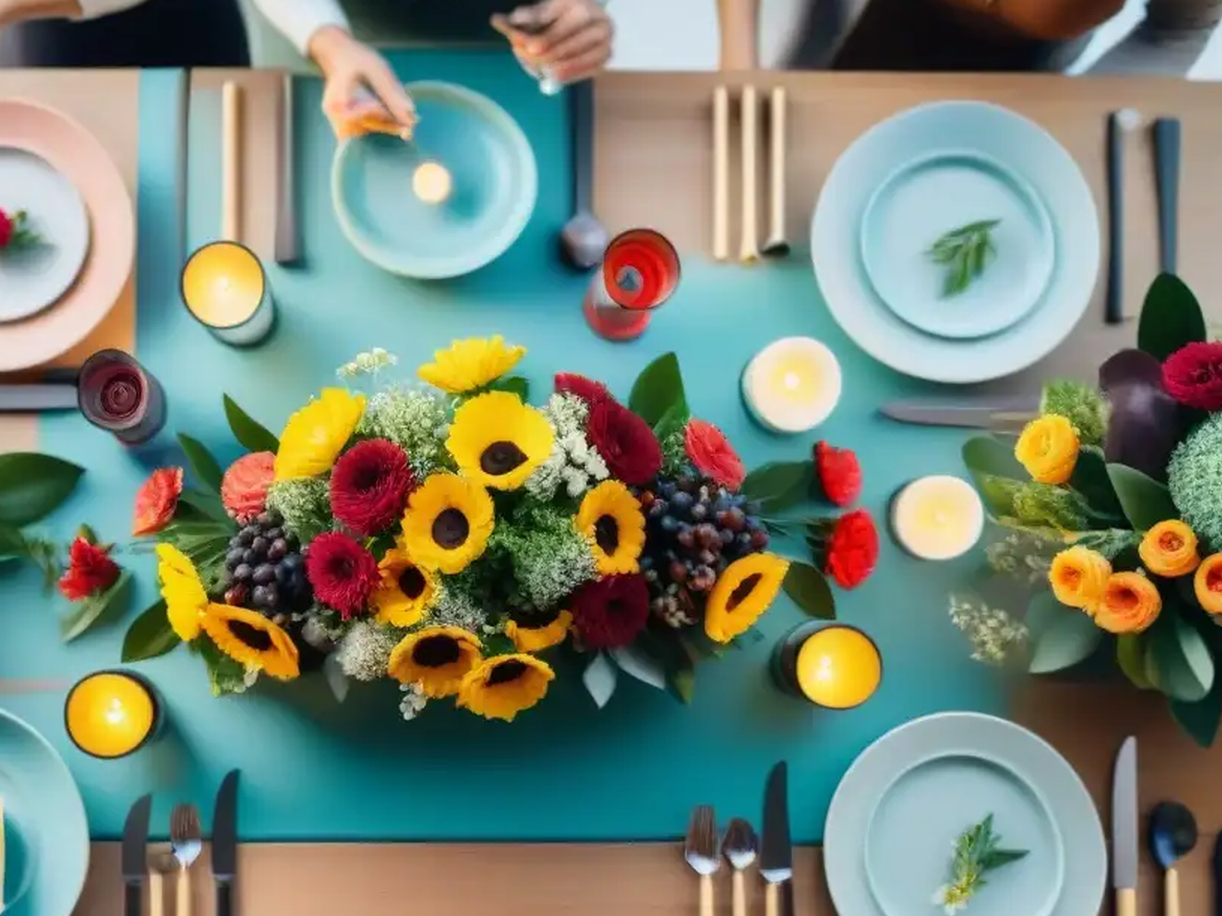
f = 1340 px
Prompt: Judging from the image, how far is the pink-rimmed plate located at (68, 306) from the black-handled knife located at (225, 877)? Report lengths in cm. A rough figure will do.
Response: I get 56 cm.

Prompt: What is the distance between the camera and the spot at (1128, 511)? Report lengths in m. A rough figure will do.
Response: I'd estimate 1.11 m.

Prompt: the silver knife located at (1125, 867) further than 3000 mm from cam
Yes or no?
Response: no

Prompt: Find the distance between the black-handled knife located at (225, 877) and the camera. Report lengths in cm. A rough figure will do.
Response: Depth: 120 cm.

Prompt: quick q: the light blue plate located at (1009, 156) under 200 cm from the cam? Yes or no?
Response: yes

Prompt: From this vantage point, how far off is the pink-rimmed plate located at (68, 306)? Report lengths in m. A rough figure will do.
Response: Its depth is about 1.28 m.

